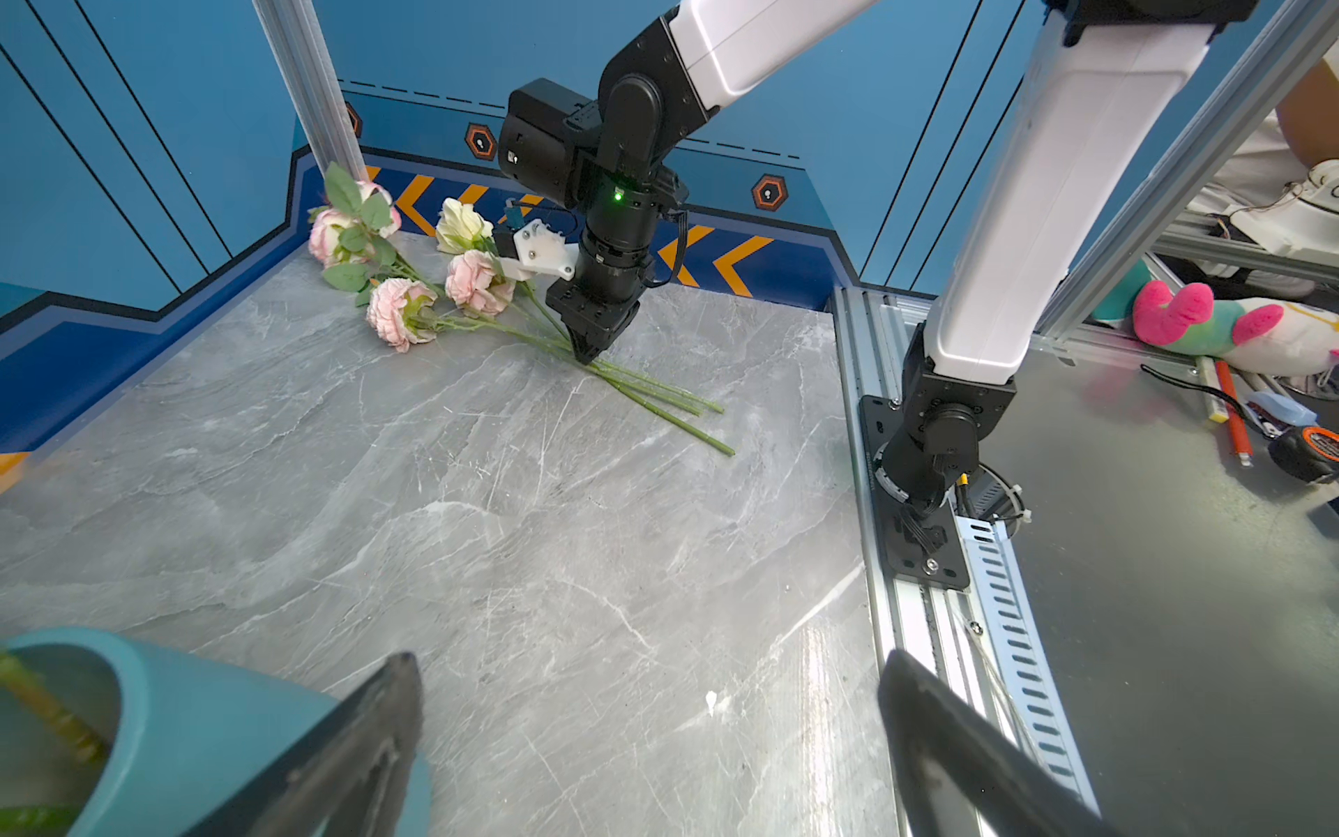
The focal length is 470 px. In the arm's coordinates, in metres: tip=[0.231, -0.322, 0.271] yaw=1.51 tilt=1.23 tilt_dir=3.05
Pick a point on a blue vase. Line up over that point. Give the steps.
Blue vase: at (202, 722)
Spot straight below the gripper: (618, 820)
Error right in the image: about -0.124 m
Error up in the image: about 0.006 m
Image right, in the arm's axes = (cos(yaw), sin(yaw)) = (cos(1.51), sin(1.51)) = (0.061, 0.998)
Image up, in the arm's axes = (-sin(yaw), cos(yaw)) = (-0.998, 0.061)
Move = error right * image right + error up * image up = -0.124 * (0.061, 0.998) + 0.006 * (-0.998, 0.061) = (-0.014, -0.123) m
New position = tip + move = (0.231, -0.322) + (-0.014, -0.123) = (0.217, -0.445) m
Length of the move = sqrt((-0.014)^2 + (-0.123)^2) = 0.124 m
Lined up before the move (within 0.02 m)? 0.124 >= 0.02, so no
